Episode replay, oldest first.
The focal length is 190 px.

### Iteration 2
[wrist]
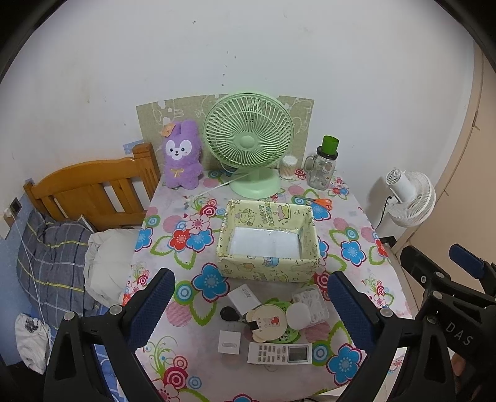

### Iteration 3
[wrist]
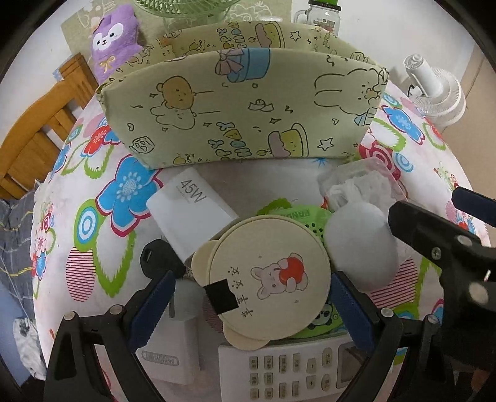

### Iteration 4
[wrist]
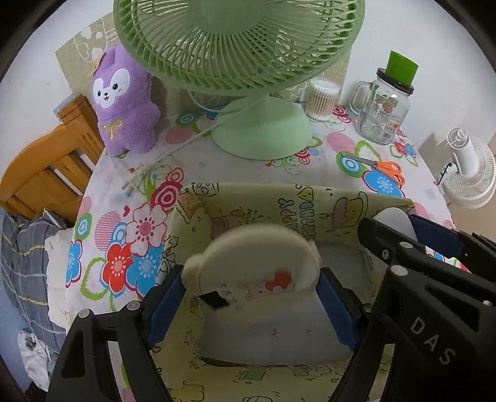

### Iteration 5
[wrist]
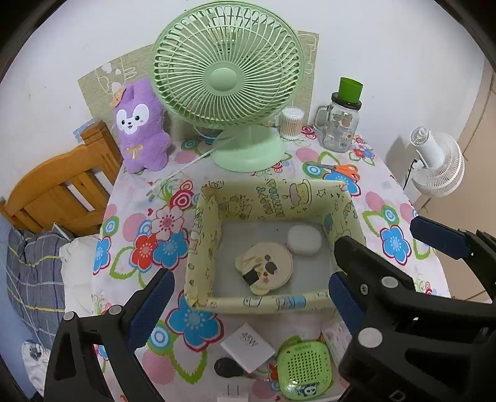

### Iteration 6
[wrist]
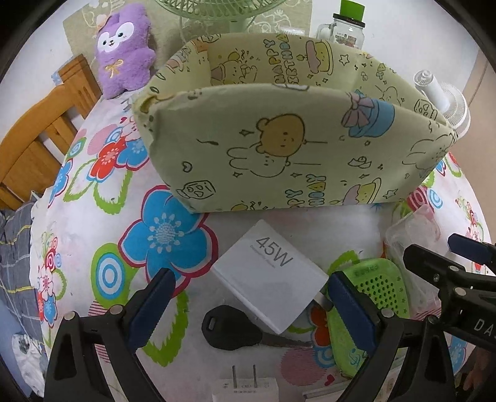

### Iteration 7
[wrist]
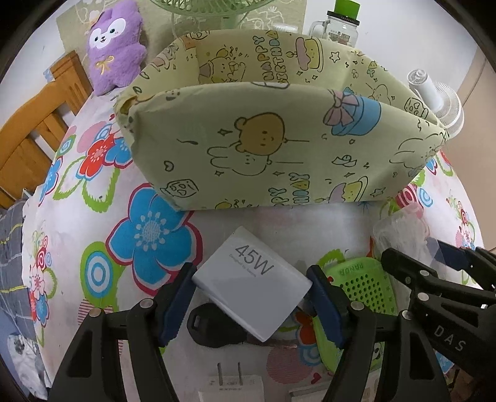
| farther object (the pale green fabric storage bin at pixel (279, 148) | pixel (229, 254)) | pixel (229, 254) |
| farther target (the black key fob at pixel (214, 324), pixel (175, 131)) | black key fob at pixel (214, 324) |
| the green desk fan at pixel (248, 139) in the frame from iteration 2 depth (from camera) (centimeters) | 40.4 |
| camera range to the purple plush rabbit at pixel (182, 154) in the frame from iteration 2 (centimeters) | 54.5 |
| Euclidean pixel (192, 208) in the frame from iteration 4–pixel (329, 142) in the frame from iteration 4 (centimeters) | 26.4 |
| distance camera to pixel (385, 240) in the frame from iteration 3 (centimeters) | 8.7 |
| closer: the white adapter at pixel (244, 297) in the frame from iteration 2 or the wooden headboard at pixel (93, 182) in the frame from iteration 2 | white adapter |
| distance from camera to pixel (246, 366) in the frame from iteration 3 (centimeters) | 8.7 |
